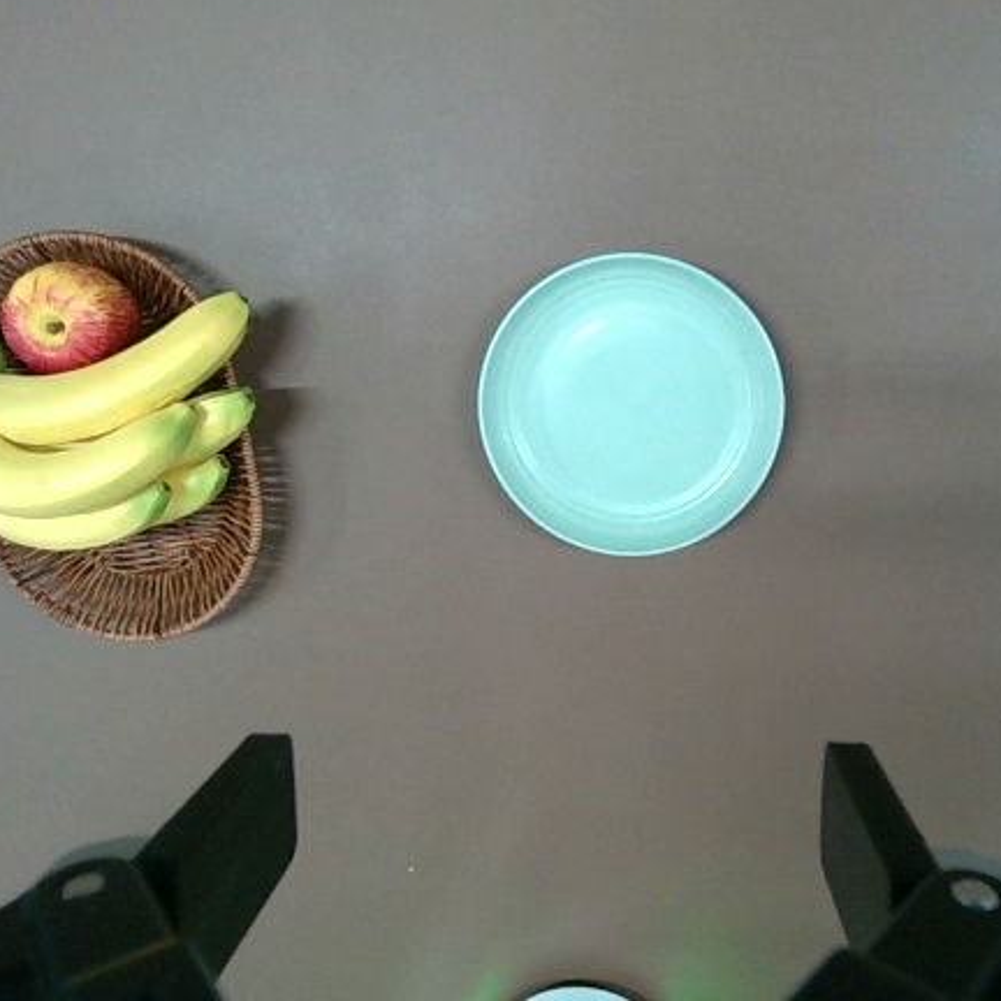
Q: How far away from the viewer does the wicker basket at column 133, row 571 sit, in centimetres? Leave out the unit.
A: 63.7
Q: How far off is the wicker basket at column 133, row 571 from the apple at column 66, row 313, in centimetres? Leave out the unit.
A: 19.5
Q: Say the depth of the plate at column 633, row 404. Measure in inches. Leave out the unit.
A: 23.7
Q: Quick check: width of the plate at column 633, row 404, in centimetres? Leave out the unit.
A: 20.0
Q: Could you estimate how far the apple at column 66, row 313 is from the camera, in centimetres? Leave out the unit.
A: 53.8
